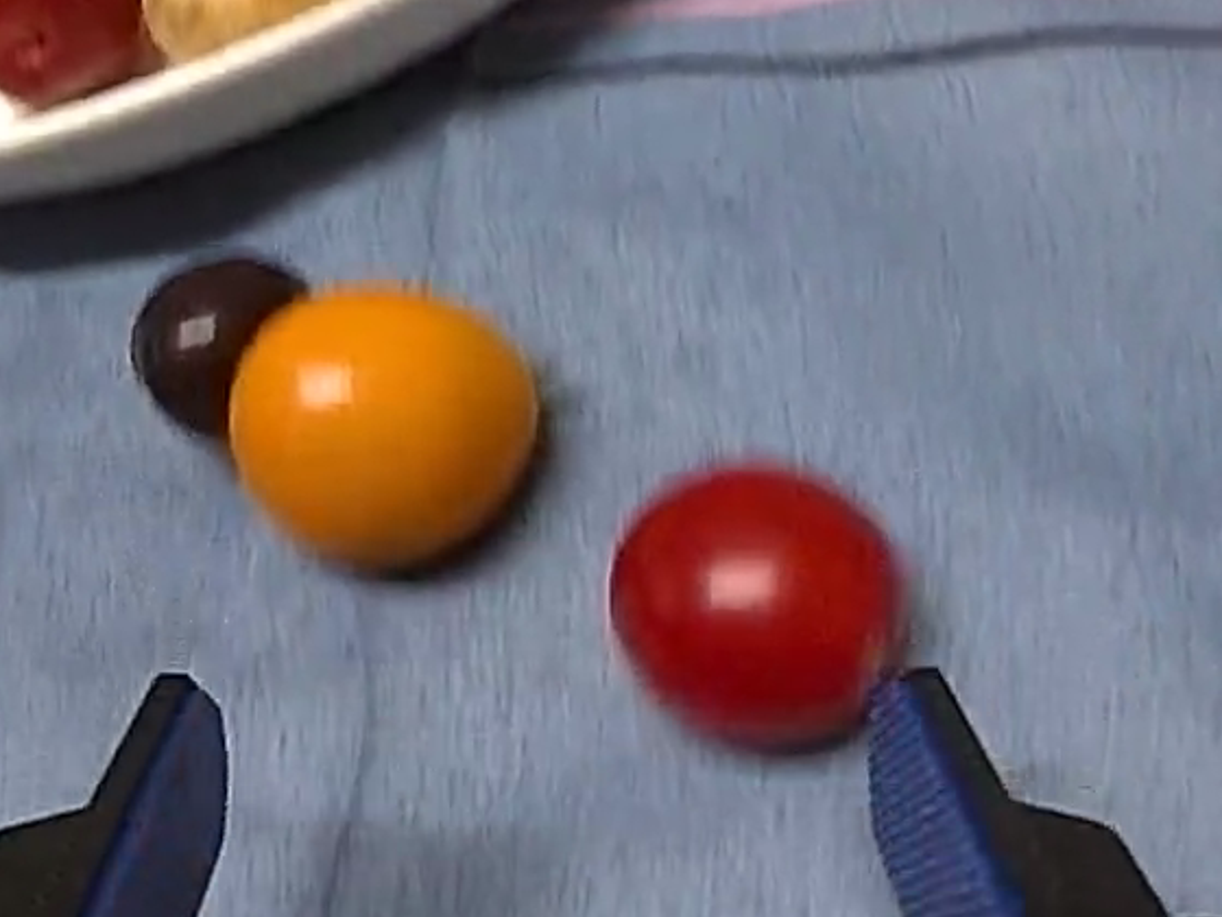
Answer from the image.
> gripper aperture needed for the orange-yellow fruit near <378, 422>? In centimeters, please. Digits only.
4.0
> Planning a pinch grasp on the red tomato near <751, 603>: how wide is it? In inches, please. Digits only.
1.2
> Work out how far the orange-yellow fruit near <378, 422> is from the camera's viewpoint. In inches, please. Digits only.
6.3
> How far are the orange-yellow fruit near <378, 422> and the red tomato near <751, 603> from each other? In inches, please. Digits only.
2.0
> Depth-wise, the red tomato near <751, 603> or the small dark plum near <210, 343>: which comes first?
red tomato
